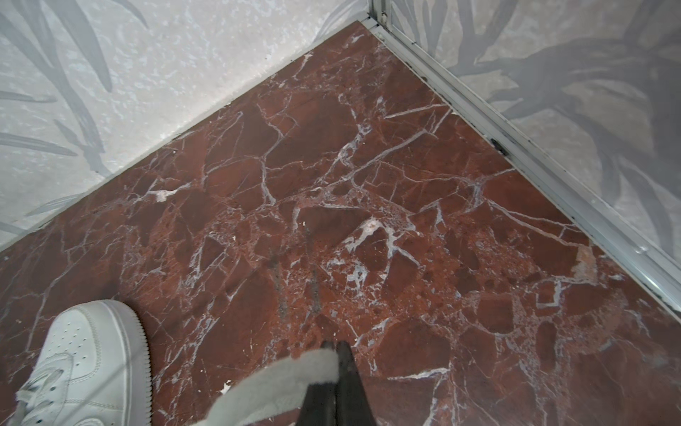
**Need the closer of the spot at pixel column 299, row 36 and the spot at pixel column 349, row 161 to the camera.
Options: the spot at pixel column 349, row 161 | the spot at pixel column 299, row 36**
the spot at pixel column 349, row 161

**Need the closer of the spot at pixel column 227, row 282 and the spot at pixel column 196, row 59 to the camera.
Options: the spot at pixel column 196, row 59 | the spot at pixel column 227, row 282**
the spot at pixel column 227, row 282

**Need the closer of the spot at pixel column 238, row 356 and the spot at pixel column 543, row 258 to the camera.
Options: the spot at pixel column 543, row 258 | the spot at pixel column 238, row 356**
the spot at pixel column 543, row 258

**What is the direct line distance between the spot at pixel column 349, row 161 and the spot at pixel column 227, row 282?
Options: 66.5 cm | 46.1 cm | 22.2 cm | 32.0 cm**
22.2 cm

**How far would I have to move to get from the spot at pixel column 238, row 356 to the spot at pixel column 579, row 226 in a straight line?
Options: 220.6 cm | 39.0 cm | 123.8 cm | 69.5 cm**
39.0 cm

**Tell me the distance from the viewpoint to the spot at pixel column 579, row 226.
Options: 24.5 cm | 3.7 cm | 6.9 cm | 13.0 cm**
24.5 cm

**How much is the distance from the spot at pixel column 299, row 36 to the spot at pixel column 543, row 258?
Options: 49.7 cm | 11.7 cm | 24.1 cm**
49.7 cm

